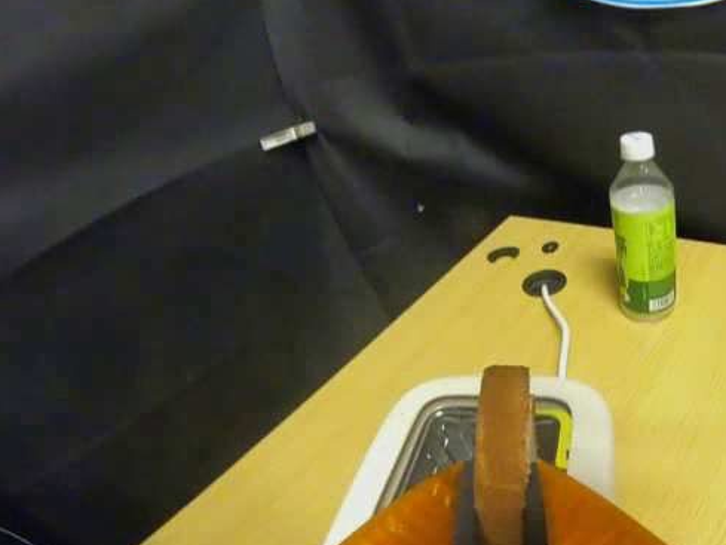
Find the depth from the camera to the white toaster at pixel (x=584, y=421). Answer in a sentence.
The white toaster at pixel (x=584, y=421) has a depth from the camera of 7.5 inches.
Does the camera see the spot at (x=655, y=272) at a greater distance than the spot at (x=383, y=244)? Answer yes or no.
No.
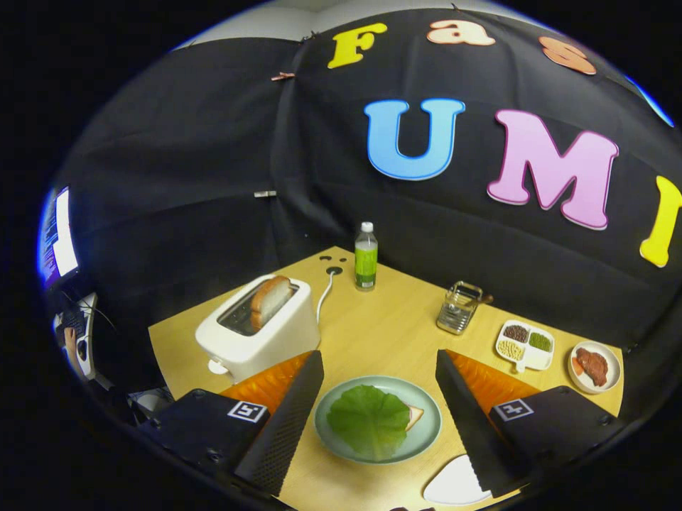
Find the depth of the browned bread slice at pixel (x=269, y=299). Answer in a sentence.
The browned bread slice at pixel (x=269, y=299) has a depth from the camera of 13.0 inches.
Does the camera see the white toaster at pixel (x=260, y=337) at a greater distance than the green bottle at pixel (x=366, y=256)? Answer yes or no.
No.
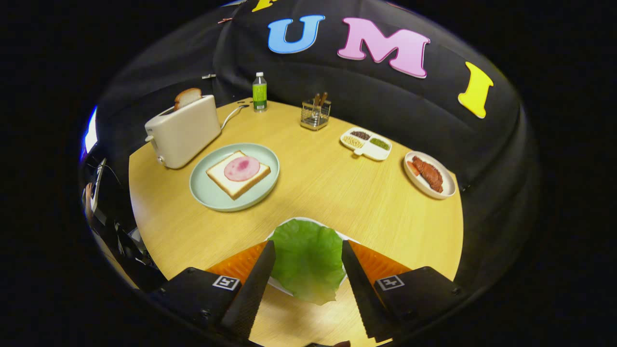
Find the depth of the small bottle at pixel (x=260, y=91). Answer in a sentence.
The small bottle at pixel (x=260, y=91) has a depth from the camera of 20.9 inches.
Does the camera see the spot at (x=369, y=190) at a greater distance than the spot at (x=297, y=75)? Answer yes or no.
No.
